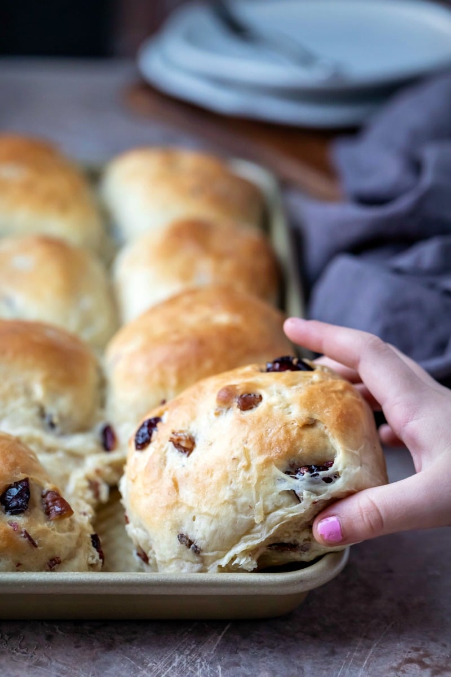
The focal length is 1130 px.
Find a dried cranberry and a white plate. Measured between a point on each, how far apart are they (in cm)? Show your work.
Dried cranberry: pixel (288, 365), depth ≈ 39.7 cm
White plate: pixel (250, 97), depth ≈ 69.3 cm
Difference in the image plane ≈ 15.7 cm
Depth difference = 69.3 − 39.7 = 29.6 cm
Total distance = √(difference in the image plane² + depth difference²) = √(15.7² + 29.6²) = 33.5 cm
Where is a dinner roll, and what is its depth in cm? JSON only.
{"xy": [246, 467], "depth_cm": 35.8}
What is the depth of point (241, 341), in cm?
43.7
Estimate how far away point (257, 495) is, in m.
0.36
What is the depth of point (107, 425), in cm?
42.9
